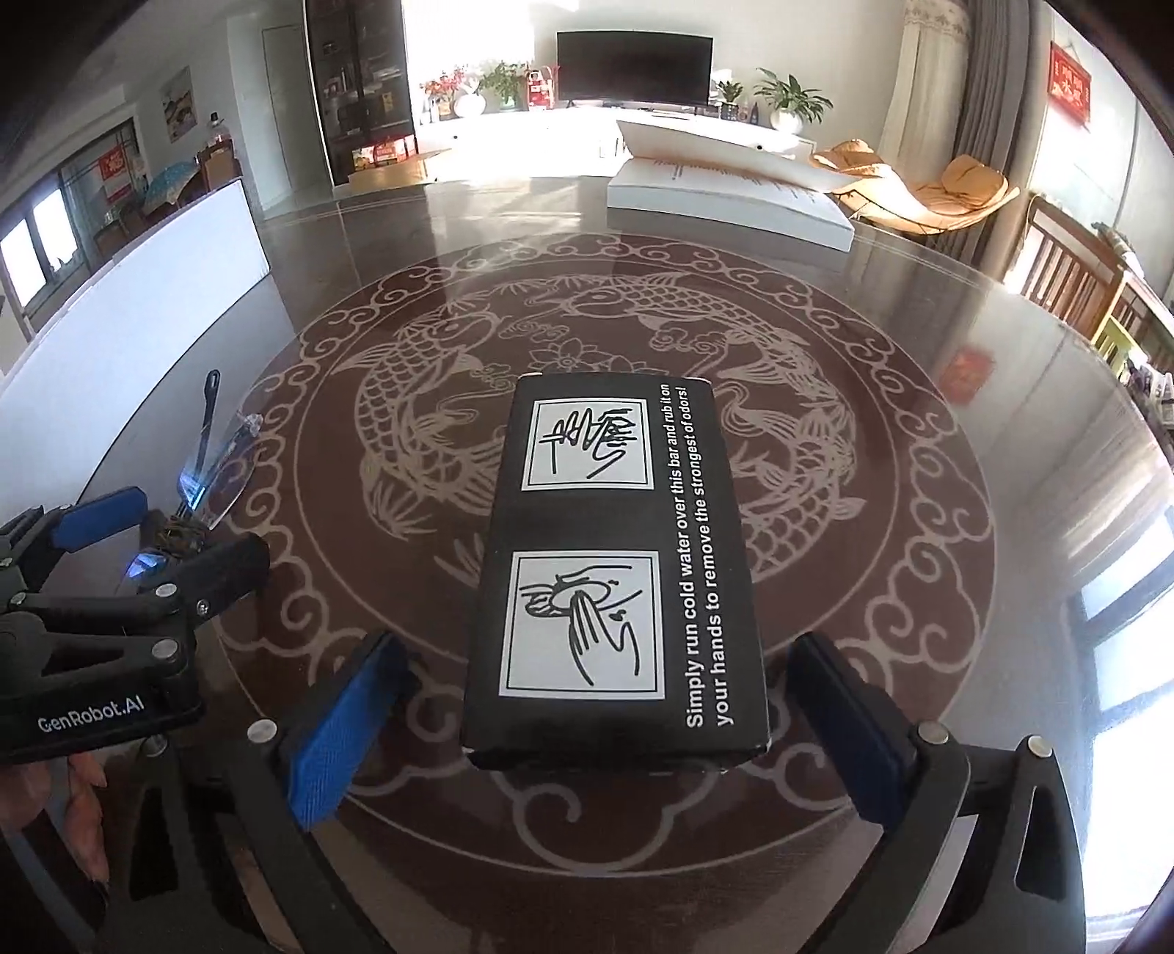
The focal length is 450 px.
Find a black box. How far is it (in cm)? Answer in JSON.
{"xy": [617, 650], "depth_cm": 7.9}
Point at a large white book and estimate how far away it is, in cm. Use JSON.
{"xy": [731, 197], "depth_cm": 28.0}
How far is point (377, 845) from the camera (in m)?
0.078
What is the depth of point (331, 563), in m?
0.125
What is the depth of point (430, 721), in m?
0.100
